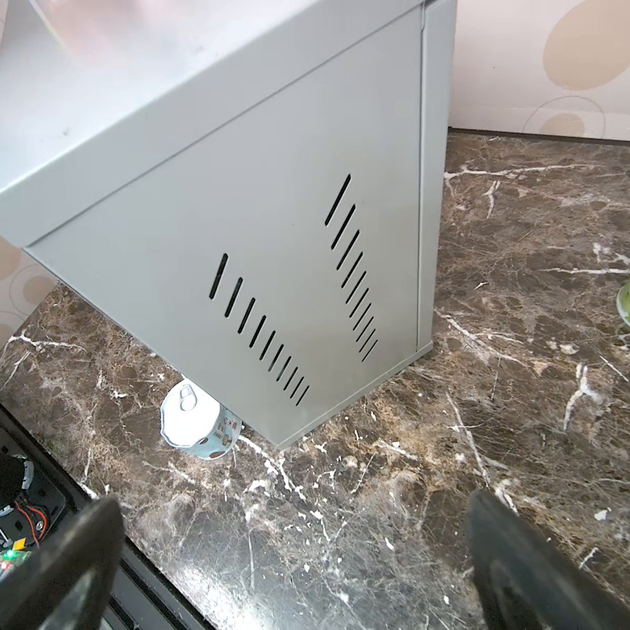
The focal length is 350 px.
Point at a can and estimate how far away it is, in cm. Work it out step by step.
Position in the image: (201, 429)
Edges: (163, 400), (228, 450)
Size in the image = sqrt((228 - 163)^2 + (450 - 400)^2) = 82 px
Actual size ≈ 9.2 cm
Depth = focal length * actual size / size in the image = 350 * 9.2 / 82 = 39.3 cm
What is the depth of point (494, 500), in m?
0.088
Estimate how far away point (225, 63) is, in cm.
12.7
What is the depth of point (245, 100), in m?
0.138
